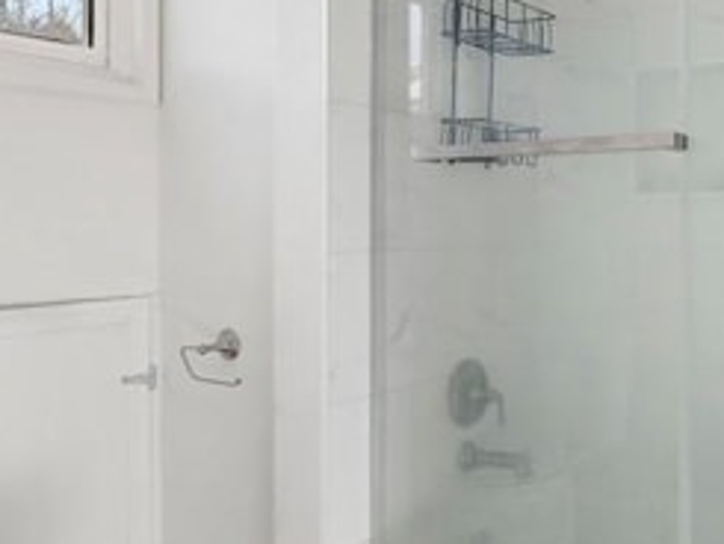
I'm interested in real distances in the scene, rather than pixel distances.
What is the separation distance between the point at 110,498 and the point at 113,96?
981mm

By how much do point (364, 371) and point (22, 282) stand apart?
2.59ft

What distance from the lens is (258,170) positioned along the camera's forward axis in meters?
2.09

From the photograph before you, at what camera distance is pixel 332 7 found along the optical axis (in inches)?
72.1

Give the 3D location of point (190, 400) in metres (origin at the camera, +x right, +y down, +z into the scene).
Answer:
(-0.42, 0.32, 2.28)

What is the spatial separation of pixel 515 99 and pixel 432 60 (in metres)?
0.22

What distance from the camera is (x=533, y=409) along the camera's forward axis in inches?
74.6

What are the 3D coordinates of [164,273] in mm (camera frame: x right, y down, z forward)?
(-499, -2, 2306)

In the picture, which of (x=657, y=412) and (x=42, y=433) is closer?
(x=657, y=412)

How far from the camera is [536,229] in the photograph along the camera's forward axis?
6.14 ft

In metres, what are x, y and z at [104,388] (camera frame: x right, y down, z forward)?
(-0.61, 0.27, 2.19)

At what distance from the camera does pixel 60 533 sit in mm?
2126

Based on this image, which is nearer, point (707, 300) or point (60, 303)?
point (707, 300)

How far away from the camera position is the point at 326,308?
1858 millimetres

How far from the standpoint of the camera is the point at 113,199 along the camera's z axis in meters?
2.21

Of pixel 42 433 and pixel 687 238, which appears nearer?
pixel 687 238

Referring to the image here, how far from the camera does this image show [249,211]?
2.11 metres

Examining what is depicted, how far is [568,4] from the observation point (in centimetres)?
179

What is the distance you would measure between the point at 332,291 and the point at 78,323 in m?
0.66

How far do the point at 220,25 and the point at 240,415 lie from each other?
960 millimetres

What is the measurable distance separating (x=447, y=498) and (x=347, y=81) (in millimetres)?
955
